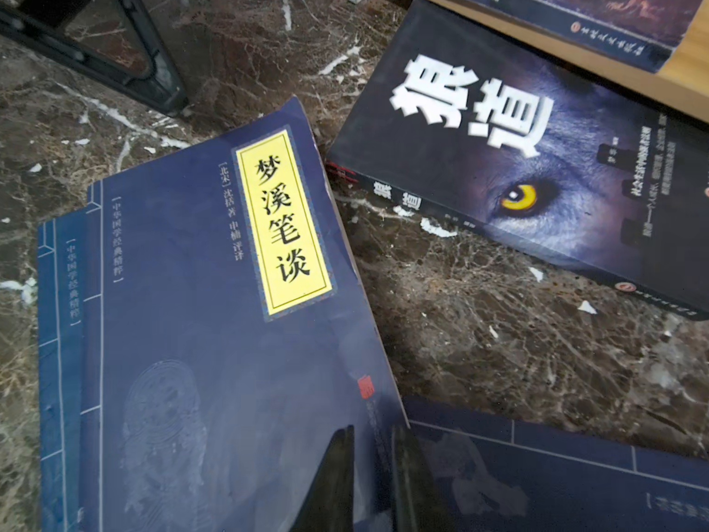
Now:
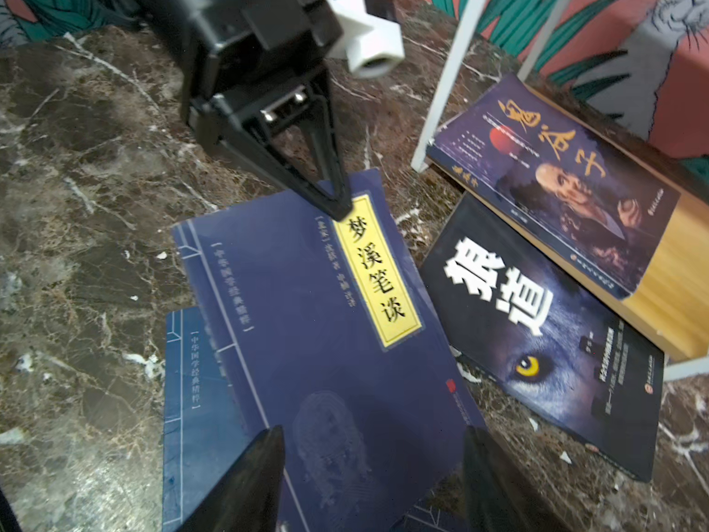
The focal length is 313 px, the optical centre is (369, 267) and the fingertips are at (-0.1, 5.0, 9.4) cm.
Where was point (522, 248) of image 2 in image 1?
[503, 52]
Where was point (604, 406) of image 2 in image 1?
[640, 229]
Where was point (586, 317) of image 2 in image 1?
[606, 120]
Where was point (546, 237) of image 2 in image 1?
[530, 9]
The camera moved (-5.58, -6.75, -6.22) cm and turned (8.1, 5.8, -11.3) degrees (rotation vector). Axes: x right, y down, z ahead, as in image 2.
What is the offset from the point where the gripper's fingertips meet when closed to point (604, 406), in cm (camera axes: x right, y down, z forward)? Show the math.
In image 1: (640, 229)
Lens distortion: small, but non-square pixels can throw off triangulation
Depth ≈ 23.5 cm
Right of the camera ≈ 17.7 cm
Down from the camera ≈ 9.8 cm
From the fingertips = (right, down, depth) - fingertips = (17.7, 9.8, 23.5) - (-0.1, 5.0, 9.4) = (17.8, 4.8, 14.1) cm
Between the fingers? no
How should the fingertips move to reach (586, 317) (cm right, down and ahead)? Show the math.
In image 1: (606, 120)
Lens distortion: small, but non-square pixels can throw off triangulation
Depth ≈ 27.0 cm
Right of the camera ≈ 18.8 cm
Down from the camera ≈ 4.0 cm
From the fingertips = (right, down, depth) - fingertips = (18.8, 4.0, 27.0) - (-0.1, 5.0, 9.4) = (18.9, -1.0, 17.6) cm
Between the fingers? no
